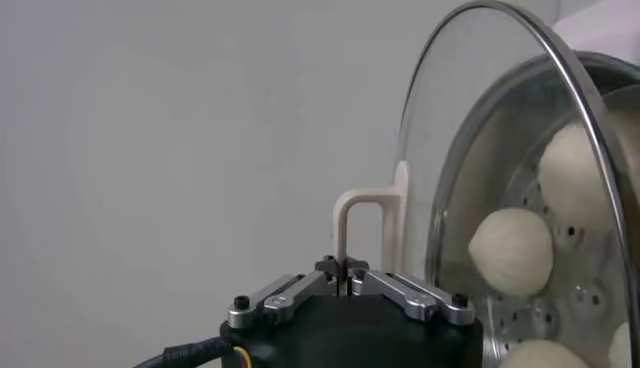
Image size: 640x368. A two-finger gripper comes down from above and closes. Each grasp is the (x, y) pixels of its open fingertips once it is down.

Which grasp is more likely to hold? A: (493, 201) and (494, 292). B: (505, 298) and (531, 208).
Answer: B

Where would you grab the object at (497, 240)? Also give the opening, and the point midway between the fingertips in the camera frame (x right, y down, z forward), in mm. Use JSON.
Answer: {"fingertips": [[511, 300], [514, 202]], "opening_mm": 87, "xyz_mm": [170, 57, 292]}

